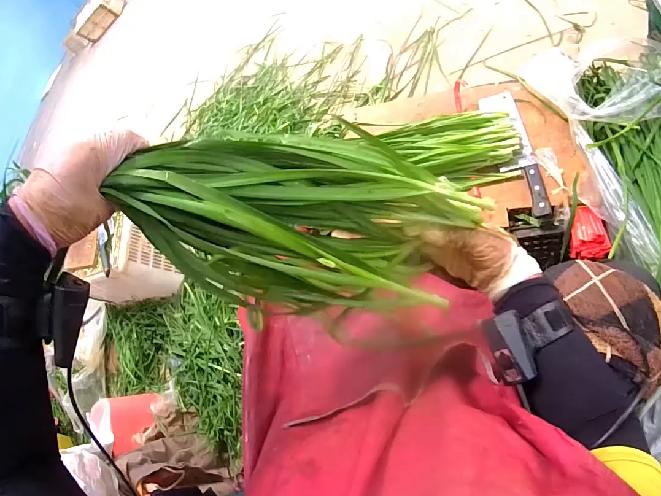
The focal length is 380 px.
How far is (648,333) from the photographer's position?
0.309m

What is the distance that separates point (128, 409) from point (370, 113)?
116.4 centimetres

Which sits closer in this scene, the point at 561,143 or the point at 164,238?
the point at 164,238

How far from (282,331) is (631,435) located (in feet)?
1.413

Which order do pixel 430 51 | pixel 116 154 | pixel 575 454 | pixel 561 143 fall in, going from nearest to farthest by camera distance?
pixel 575 454
pixel 116 154
pixel 561 143
pixel 430 51

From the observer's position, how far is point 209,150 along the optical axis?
0.923ft

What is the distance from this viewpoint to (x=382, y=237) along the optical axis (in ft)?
1.114

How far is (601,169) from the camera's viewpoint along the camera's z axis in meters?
0.463

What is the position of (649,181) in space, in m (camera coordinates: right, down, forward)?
(0.475, -0.106, 0.415)

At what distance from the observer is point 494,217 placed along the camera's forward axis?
585mm

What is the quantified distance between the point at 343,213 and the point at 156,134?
1.757 m

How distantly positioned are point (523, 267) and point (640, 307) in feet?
0.526

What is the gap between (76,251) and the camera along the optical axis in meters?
1.204

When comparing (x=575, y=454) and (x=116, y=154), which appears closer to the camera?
(x=575, y=454)

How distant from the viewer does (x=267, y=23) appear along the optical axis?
164.1 cm

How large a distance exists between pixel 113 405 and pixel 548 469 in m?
1.250

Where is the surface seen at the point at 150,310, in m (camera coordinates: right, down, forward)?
(-0.673, 0.220, 1.264)

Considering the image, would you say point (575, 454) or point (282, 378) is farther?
point (282, 378)

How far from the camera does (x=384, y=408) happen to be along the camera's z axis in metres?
0.311

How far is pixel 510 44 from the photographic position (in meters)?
0.960

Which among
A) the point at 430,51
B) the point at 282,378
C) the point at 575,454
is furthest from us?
the point at 430,51

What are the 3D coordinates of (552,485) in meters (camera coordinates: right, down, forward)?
(0.148, 0.177, 0.198)

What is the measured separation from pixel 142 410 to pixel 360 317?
106.5 cm
